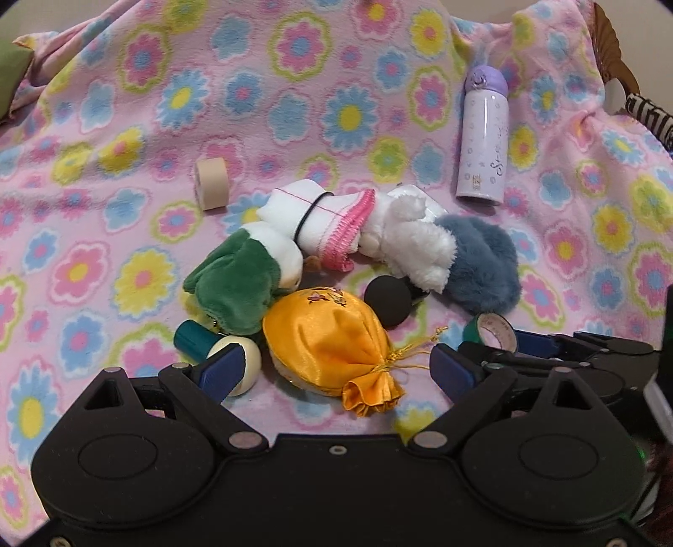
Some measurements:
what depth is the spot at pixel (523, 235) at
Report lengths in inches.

13.7

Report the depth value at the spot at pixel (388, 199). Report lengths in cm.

25.4

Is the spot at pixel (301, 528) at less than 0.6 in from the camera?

no

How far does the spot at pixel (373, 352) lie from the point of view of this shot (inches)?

6.8

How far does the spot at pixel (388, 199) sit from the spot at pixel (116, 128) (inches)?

12.2

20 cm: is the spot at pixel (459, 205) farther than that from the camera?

yes

